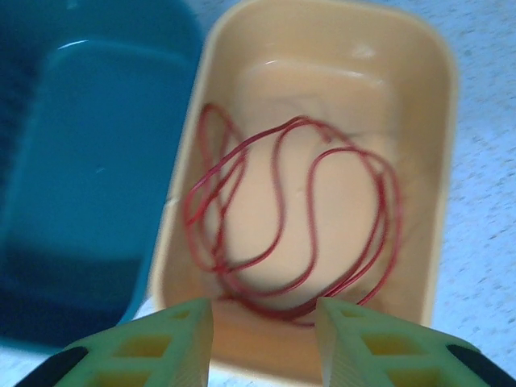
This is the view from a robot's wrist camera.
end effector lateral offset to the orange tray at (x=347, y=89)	right 0.07 m
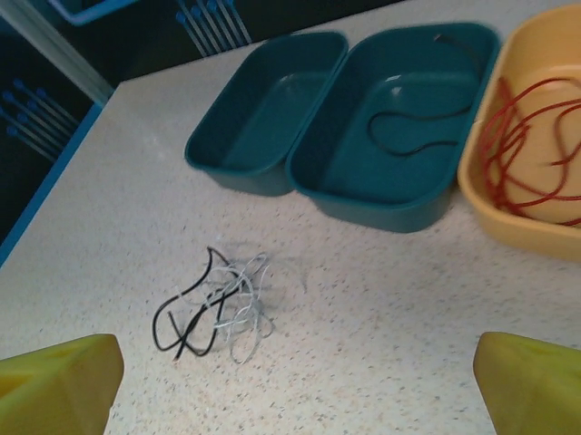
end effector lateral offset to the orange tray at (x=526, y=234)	right 0.17 m
